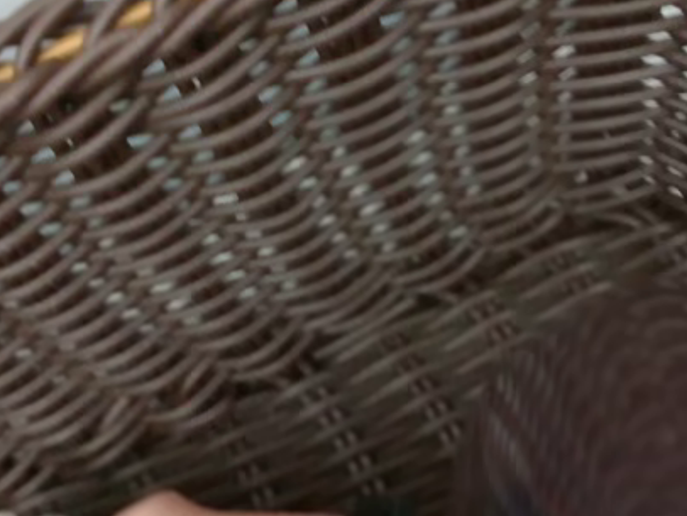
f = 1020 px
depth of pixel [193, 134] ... 0.175 meters.
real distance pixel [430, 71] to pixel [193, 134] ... 0.042 meters.
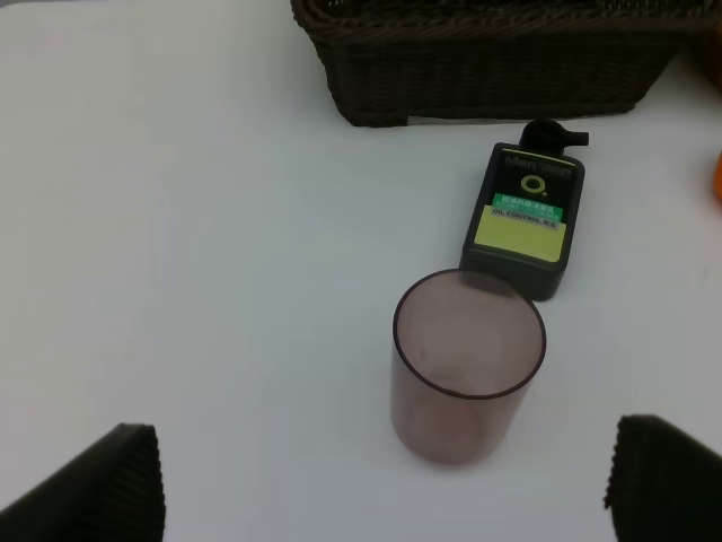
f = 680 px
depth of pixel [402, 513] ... 0.363 meters.
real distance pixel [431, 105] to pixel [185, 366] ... 0.265 meters.
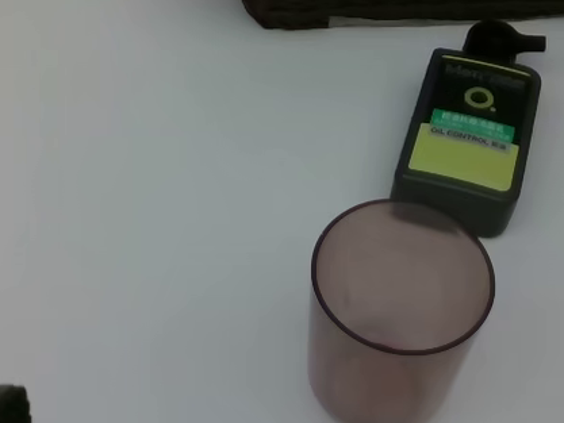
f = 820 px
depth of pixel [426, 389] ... 0.328 meters.
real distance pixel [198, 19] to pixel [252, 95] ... 0.076 meters.
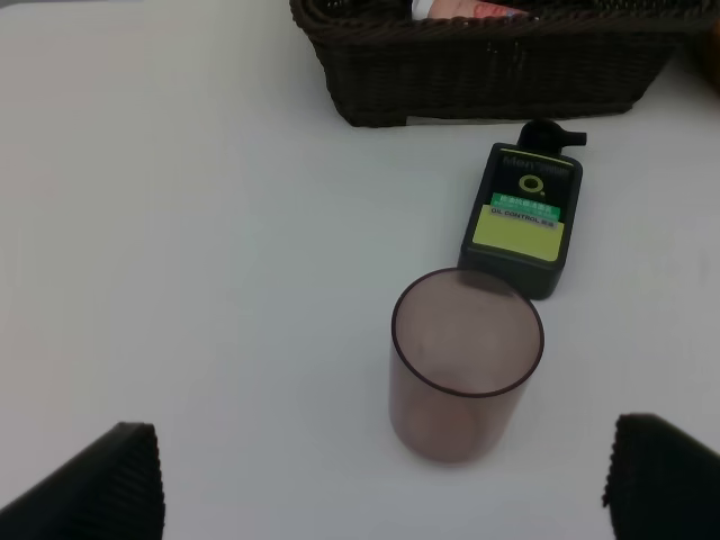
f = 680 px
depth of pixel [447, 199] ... 0.495 meters.
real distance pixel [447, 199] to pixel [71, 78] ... 0.325 meters.
